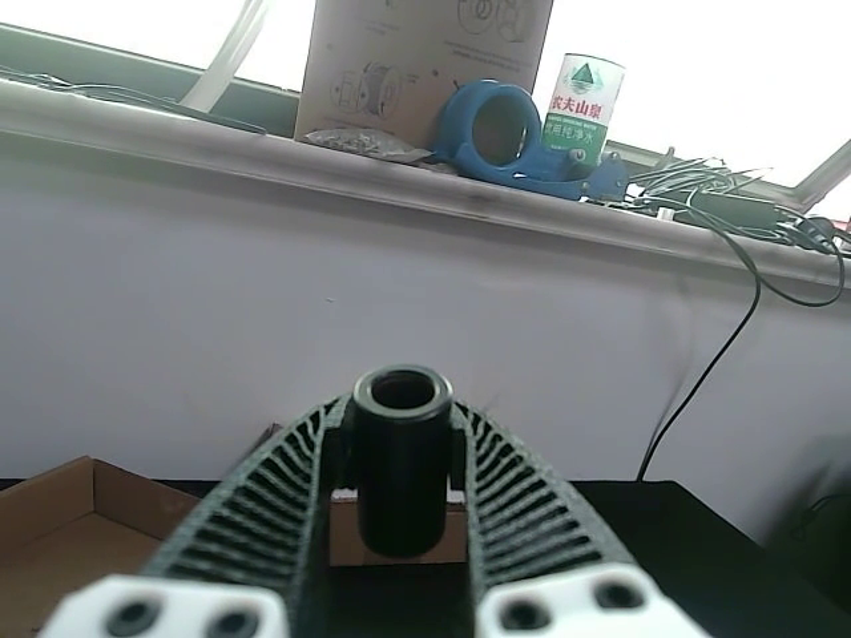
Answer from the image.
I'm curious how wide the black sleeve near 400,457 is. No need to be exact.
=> roughly 22mm
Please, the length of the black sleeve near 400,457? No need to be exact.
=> roughly 42mm
